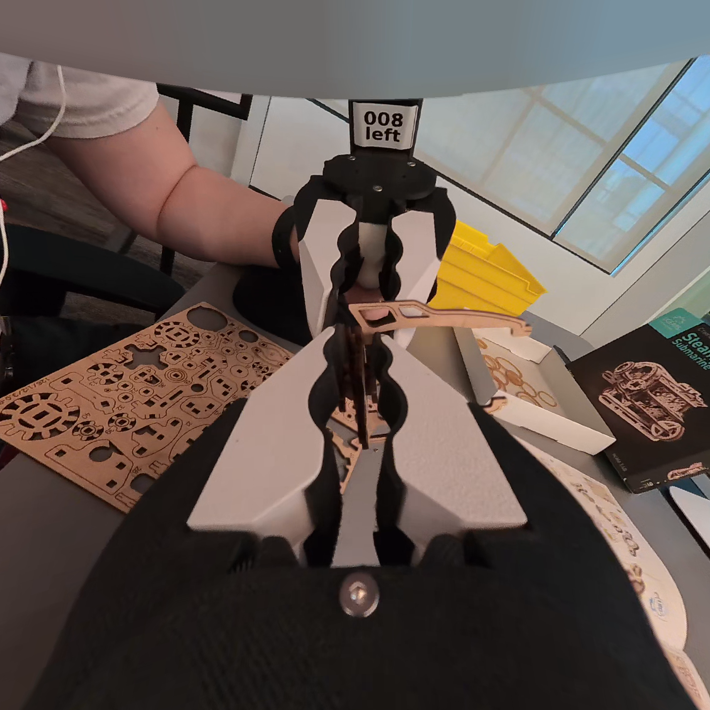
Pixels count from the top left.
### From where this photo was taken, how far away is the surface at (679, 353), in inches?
15.5 in

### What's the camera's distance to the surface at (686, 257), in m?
2.637 m

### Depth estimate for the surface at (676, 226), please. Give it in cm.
270.5 cm

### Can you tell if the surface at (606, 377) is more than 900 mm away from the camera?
No

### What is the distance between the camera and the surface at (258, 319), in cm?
30.7 cm

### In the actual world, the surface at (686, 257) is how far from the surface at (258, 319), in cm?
368.4 cm

